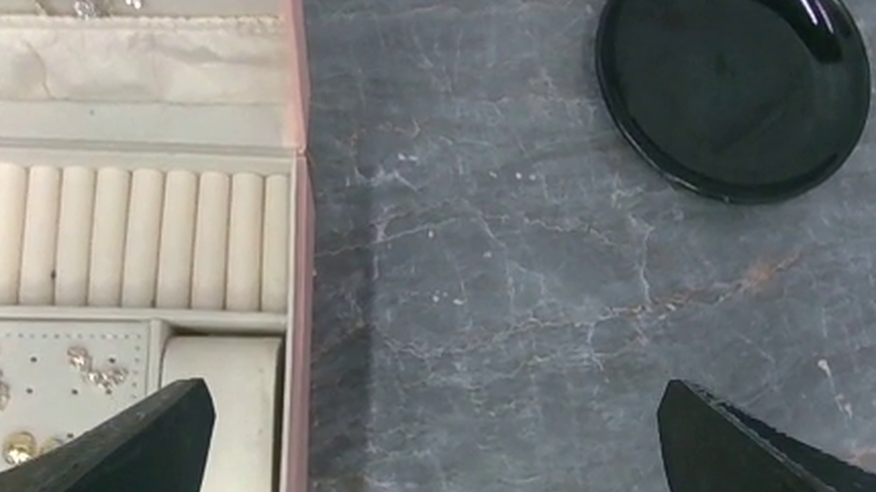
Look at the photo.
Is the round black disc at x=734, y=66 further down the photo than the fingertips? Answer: No.
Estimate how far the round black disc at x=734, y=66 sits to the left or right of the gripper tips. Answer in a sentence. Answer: The left/right gap between the gripper fingers and the round black disc at x=734, y=66 measures 16.1 cm right.
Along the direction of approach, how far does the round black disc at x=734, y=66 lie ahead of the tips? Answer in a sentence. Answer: The round black disc at x=734, y=66 lies ahead of the gripper tips, along the gripper axis, by 28.8 cm.
